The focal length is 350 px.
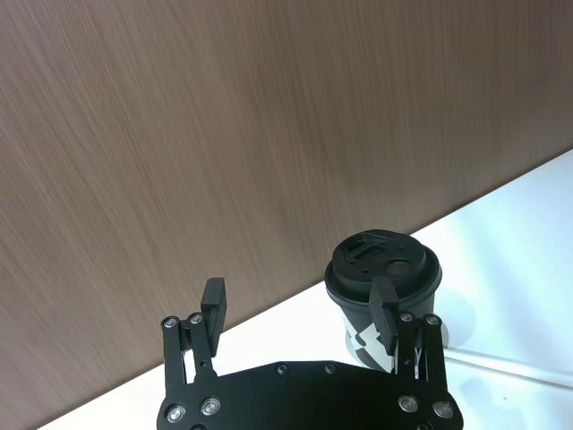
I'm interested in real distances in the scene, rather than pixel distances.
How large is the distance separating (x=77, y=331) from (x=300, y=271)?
0.246 meters

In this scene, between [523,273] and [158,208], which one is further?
[523,273]

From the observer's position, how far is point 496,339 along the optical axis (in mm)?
305

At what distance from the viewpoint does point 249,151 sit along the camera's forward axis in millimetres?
364

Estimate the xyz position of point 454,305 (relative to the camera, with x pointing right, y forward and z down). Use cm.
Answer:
(17.0, 35.3, 8.9)

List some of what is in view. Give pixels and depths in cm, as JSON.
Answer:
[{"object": "cup", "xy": [380, 270], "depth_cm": 26.1}]

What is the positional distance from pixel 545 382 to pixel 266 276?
0.273 meters

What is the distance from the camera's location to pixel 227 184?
0.365 m

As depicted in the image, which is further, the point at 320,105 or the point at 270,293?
the point at 270,293

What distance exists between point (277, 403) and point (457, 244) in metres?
0.392

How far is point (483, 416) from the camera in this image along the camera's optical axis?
253 millimetres

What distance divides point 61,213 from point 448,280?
39.2cm

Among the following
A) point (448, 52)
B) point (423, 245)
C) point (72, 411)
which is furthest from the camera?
point (448, 52)

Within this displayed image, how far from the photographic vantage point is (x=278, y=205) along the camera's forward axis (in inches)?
15.61

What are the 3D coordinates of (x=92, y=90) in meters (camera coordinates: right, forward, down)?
(-0.161, 0.291, -0.106)

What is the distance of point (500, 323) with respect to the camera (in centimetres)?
31.9

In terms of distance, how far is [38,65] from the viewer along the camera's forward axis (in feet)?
0.894

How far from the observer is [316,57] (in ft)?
1.188
